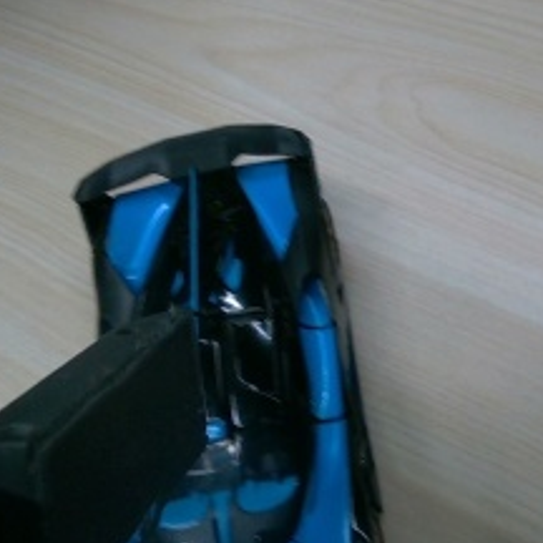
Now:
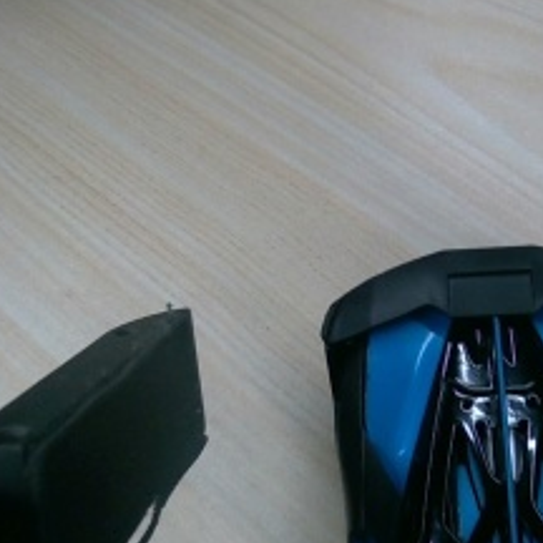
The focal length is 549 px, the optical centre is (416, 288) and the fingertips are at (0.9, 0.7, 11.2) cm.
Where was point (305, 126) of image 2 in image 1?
[107, 107]
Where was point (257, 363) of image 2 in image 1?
[65, 267]
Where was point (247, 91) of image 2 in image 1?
[63, 90]
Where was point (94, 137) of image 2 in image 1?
out of view
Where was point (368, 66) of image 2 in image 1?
[156, 61]
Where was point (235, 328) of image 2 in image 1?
[47, 246]
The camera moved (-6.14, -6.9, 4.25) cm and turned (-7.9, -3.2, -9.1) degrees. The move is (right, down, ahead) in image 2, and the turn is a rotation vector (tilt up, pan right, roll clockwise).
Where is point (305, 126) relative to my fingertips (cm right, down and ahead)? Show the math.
Same point in image 1: (107, 107)
Lens distortion: small
Corrected for the turn = (107, 107) rotated by (7.9, 3.2, 9.1) degrees = (168, -22)
Parallax in y = -22 - 126 = -148 px
Pixels from centre = -22 - 288 = -310 px
Depth = (focal length · move down - pixels from centre · move ahead) / parallax = (549 · (-6.9) - (-310) · 4.25) / (-148) = (-3788.1 - (-1317.5)) / (-148) = -2470.6 / (-148) = 16.7 cm
Right of the camera = (x - centre x) · depth / focal length = (305 - 416) · 16.7 / 549 = -3.4 cm
Down from the camera = (y - centre y) · depth / focal length = (126 - 288) · 16.7 / 549 = -4.9 cm
Offset = (right, down, depth) - fingertips = (-3.4, -4.9, 16.7) - (0.9, 0.7, 11.2) = (-4.3, -5.6, 5.5) cm
Would closing now pinch that exact spot? no
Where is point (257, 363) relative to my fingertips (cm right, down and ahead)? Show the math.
Same point in image 1: (65, 267)
Lens distortion: small
Corrected for the turn = (65, 267) rotated by (7.9, 3.2, 9.1) degrees = (113, 140)
Parallax in y = 140 - 363 = -223 px
Pixels from centre = 140 - 288 = -148 px
Depth = (focal length · move down - pixels from centre · move ahead) / parallax = (549 · (-6.9) - (-148) · 4.25) / (-223) = (-3788.1 - (-629)) / (-223) = -3159.1 / (-223) = 14.2 cm
Right of the camera = (x - centre x) · depth / focal length = (257 - 416) · 14.2 / 549 = -4.1 cm
Down from the camera = (y - centre y) · depth / focal length = (363 - 288) · 14.2 / 549 = 1.9 cm
Offset = (right, down, depth) - fingertips = (-4.1, 1.9, 14.2) - (0.9, 0.7, 11.2) = (-5.0, 1.2, 3.0) cm
Would closing now pinch that exact spot? no
